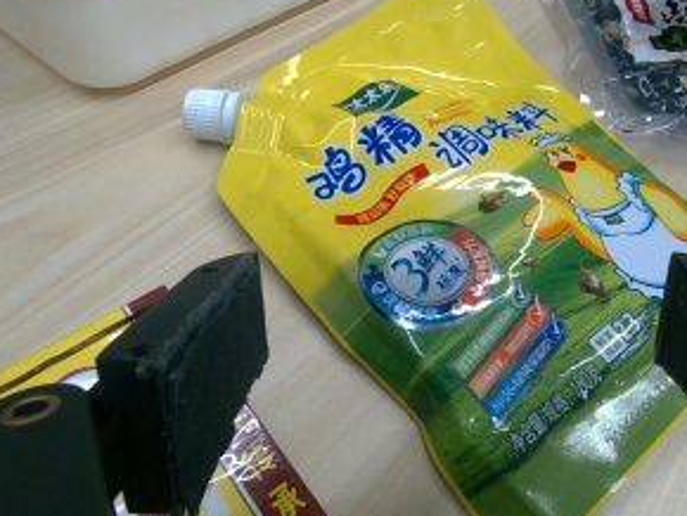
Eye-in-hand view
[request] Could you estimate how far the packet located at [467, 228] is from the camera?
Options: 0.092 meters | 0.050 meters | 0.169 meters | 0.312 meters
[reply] 0.169 meters
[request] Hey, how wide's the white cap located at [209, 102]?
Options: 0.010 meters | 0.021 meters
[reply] 0.021 meters
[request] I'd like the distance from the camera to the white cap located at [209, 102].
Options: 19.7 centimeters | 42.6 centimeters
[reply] 19.7 centimeters
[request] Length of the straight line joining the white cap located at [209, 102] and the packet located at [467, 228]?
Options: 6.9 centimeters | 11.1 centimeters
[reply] 11.1 centimeters
